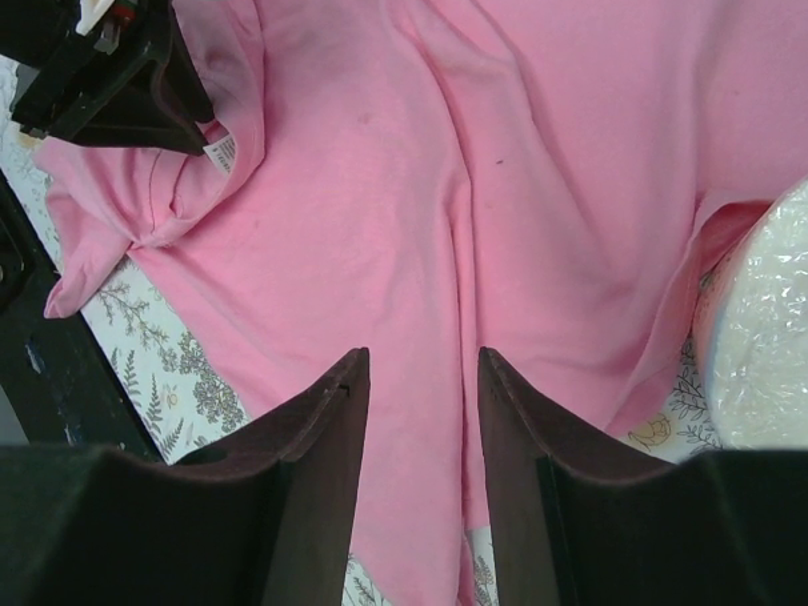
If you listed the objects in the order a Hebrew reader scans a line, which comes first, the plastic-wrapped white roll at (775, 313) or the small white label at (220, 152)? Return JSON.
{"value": "the plastic-wrapped white roll"}

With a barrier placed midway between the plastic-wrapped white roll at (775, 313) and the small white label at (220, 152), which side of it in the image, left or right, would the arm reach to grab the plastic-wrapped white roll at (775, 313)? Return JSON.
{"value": "right"}

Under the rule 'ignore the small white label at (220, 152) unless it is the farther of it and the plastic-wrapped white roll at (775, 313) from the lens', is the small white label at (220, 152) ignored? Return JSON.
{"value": "no"}

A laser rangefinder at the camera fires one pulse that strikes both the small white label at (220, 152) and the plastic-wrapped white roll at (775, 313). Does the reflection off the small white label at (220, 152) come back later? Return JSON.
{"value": "yes"}

